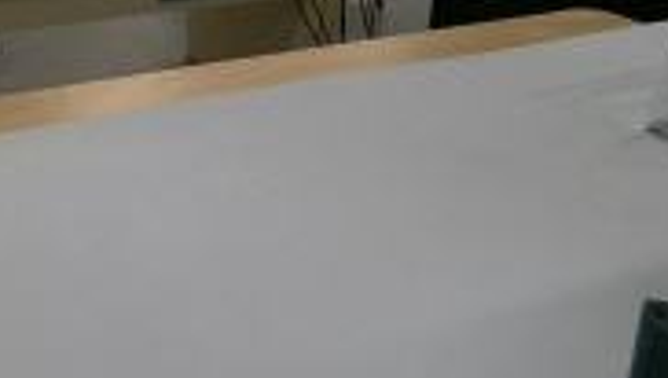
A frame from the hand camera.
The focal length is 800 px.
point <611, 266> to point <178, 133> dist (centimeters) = 20
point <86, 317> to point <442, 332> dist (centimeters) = 12
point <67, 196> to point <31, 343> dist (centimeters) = 10
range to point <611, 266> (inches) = 13
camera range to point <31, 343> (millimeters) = 245
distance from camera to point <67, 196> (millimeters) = 332
